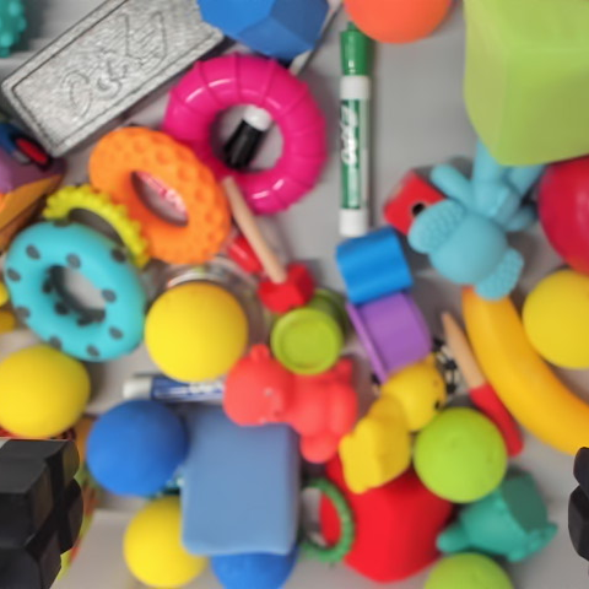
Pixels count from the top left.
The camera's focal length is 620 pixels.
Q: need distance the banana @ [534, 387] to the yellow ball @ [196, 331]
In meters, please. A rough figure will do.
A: About 0.21 meters, straight-line.
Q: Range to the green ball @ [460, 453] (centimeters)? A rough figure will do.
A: It's about 40 centimeters away.
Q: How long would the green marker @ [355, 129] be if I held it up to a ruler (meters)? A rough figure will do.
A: Approximately 0.12 meters.
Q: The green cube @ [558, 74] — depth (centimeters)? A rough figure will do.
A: Maybe 29 centimeters.
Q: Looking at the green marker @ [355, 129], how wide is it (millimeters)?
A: 18 millimeters wide.
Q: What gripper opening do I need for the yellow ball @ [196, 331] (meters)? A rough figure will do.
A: Close to 0.06 meters.
